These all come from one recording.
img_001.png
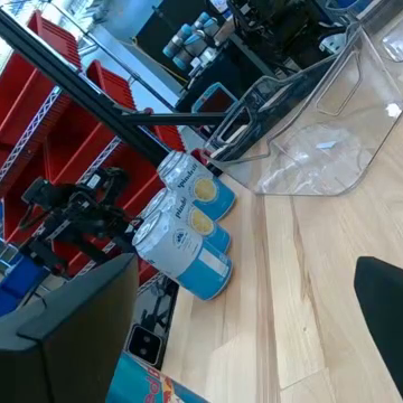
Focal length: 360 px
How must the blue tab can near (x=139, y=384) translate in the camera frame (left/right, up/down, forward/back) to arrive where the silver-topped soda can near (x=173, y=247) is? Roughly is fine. 0 cm to the right / 7 cm up / 19 cm forward
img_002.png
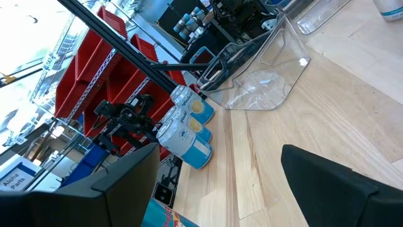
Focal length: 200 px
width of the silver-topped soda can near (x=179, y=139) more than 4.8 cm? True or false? True
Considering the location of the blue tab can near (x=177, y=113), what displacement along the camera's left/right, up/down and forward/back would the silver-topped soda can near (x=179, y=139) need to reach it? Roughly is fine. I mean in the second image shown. 1 cm to the left / 5 cm up / 6 cm forward
